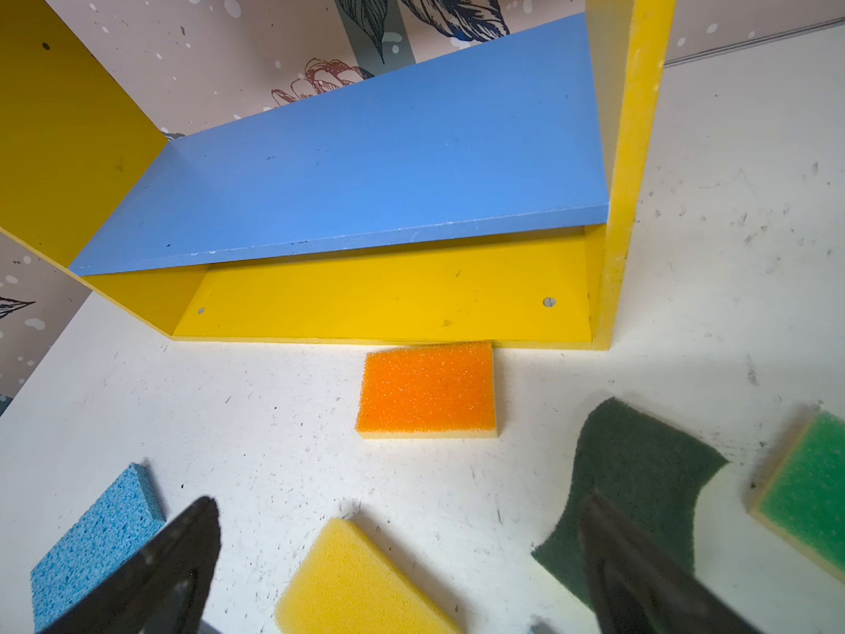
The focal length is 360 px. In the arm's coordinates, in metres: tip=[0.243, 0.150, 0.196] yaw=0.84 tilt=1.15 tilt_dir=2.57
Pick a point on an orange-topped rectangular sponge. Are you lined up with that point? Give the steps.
Orange-topped rectangular sponge: pixel (427, 388)
Where the gripper would land if it went straight down: (497, 574)
Offset right in the image ≈ -0.035 m
Offset up in the image ≈ 0.117 m
Image right, in the arm's axes = (cos(yaw), sin(yaw)) = (cos(0.84), sin(0.84)) = (0.667, 0.745)
Image up, in the arm's axes = (-sin(yaw), cos(yaw)) = (-0.745, 0.667)
Move = offset right * image right + offset up * image up = -0.035 * (0.667, 0.745) + 0.117 * (-0.745, 0.667) = (-0.111, 0.052) m
New position = tip + move = (0.243, 0.150) + (-0.111, 0.052) = (0.132, 0.202) m
Distance to move = sqrt((-0.111)^2 + 0.052^2) = 0.123 m
Lined up (within 0.02 m)? 0.123 >= 0.02, so no
